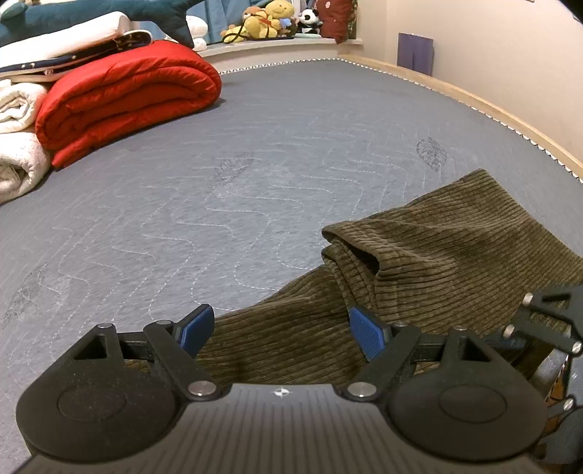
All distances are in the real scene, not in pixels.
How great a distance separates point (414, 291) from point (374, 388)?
0.556 ft

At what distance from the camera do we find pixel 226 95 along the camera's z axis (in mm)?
833

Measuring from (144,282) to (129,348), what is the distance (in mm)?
243

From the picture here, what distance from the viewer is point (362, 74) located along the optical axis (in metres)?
1.008

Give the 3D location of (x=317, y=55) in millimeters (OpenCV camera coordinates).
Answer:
(186, -1036, 1225)

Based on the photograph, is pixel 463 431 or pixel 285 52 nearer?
pixel 463 431

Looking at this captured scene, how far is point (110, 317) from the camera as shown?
262 millimetres

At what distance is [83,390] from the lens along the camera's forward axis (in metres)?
0.048

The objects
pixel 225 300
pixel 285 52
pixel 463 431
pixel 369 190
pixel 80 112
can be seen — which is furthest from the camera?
pixel 285 52

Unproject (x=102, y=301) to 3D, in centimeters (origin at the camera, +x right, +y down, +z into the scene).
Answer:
(-22.6, 7.1, 27.7)

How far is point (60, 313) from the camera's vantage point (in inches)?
10.27

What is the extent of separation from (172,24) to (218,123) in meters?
0.462

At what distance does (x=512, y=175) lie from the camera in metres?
0.428

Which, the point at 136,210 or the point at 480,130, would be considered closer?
the point at 136,210

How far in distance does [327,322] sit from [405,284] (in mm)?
72

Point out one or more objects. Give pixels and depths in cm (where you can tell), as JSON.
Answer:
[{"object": "pants", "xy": [437, 255]}, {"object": "dark blue plush shark", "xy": [108, 8]}, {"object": "wooden bed rail", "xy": [491, 106], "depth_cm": 65.4}, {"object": "grey-blue quilted mattress", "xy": [218, 182], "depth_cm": 43.7}, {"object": "folded red quilt", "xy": [127, 98], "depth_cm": 57.7}]

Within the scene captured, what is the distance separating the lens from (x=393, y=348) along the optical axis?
0.254 feet

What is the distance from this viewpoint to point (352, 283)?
21.1 centimetres
